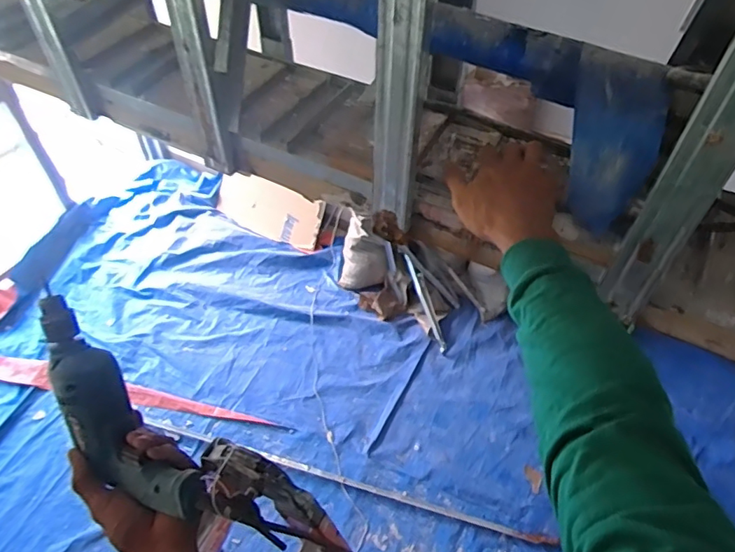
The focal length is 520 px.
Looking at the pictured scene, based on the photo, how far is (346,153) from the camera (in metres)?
0.728

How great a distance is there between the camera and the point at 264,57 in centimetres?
89.8

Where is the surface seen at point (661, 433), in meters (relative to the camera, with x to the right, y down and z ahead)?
(0.198, 0.106, 0.353)

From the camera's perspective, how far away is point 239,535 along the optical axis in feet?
8.478

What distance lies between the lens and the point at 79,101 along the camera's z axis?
924mm

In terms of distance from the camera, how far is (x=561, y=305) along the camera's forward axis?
460mm

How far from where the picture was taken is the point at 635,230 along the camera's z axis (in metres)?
0.542

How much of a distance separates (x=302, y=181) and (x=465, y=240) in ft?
0.839

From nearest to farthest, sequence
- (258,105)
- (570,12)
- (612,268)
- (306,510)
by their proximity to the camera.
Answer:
1. (306,510)
2. (612,268)
3. (570,12)
4. (258,105)

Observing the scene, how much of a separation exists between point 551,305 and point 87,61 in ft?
2.845

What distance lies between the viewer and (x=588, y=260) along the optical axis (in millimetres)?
619

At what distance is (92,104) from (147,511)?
0.707 metres

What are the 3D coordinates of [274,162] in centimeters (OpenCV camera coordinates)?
(-13.9, -16.8, 77.8)

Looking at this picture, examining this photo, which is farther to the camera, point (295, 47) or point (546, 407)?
point (295, 47)

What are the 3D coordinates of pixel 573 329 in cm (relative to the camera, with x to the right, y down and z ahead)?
(16.9, 4.4, 43.0)

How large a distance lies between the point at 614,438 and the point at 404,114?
0.394 metres

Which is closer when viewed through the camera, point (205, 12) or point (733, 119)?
point (733, 119)

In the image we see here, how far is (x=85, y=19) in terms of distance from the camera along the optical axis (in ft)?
2.795

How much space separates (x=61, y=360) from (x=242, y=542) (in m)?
2.423

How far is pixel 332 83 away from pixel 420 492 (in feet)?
7.816

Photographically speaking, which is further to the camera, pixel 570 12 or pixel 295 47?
pixel 295 47

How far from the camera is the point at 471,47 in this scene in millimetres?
615

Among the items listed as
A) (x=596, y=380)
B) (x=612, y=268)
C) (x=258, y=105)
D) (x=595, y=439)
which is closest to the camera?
(x=595, y=439)
